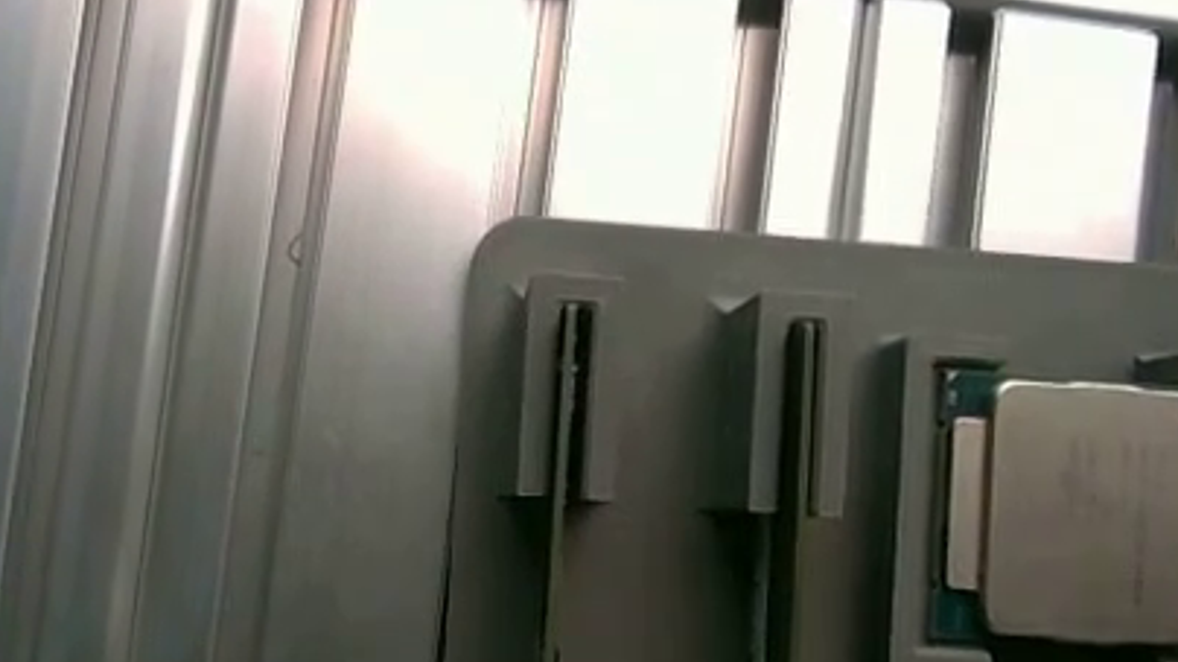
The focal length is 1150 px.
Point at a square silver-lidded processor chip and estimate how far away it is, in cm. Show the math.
Pixel: (1100, 470)
Opposite edges: (1093, 643), (1103, 387)
Size in the image = √((1103 - 1093)² + (643 - 387)²) = 256 px
Physical size ≈ 4.2 cm
Depth = focal length × physical size / size in the image = 1150 × 4.2 / 256 = 18.9 cm
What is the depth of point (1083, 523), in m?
0.19
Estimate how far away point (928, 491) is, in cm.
19.3
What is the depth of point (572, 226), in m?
0.20
